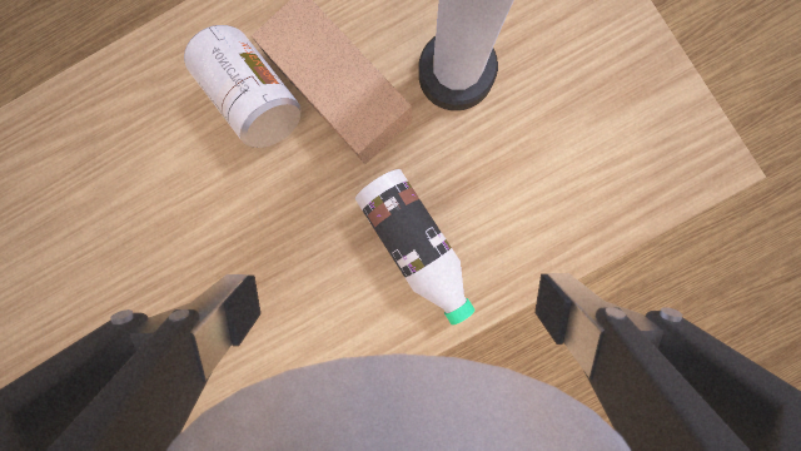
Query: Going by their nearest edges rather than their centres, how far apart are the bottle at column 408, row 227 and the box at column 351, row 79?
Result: 4 cm
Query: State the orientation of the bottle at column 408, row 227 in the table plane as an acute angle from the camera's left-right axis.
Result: 57 deg
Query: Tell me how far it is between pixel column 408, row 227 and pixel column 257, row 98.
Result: 20 cm
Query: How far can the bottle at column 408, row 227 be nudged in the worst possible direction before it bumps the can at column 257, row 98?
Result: 12 cm
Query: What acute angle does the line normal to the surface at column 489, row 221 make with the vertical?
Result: 0 deg
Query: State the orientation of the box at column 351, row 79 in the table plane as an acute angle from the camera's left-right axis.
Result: 48 deg
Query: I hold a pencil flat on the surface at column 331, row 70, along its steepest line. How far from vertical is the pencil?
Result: 90 deg
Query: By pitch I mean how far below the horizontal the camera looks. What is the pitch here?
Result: 86 deg
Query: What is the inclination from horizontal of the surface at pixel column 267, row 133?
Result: 90 deg
